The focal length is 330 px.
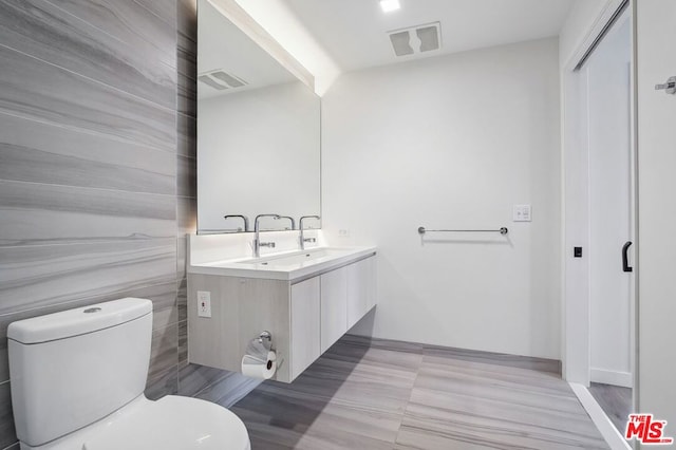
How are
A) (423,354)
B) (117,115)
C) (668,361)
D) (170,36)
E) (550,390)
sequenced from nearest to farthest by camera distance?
(668,361)
(117,115)
(170,36)
(550,390)
(423,354)

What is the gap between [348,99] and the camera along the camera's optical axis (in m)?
2.94

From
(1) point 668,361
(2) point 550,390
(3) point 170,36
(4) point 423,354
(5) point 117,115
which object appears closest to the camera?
(1) point 668,361

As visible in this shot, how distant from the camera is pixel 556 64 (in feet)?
7.78

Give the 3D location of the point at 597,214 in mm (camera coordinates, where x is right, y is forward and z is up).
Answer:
(1735, 2213, 67)

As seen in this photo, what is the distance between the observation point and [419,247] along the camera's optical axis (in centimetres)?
270

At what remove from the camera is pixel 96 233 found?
1256mm

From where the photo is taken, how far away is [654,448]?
45.3 inches

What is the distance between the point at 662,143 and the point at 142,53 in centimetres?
202

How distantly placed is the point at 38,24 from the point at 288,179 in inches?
65.2

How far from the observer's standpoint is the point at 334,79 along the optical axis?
9.78ft

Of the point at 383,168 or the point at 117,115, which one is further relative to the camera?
the point at 383,168

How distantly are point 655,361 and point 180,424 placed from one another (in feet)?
5.34

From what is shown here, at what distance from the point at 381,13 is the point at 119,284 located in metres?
2.15

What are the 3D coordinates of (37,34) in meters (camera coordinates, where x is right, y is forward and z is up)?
(-0.98, 1.08, 0.62)

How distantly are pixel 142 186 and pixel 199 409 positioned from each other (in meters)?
0.93

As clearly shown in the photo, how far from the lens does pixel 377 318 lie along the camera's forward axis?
282 cm

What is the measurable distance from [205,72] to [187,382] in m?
1.61

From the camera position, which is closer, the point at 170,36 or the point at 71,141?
the point at 71,141

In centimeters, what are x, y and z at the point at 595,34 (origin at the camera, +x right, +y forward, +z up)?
(136, 175, 101)

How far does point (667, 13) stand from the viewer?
3.51 feet

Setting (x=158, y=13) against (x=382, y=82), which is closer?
(x=158, y=13)

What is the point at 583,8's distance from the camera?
1.87m
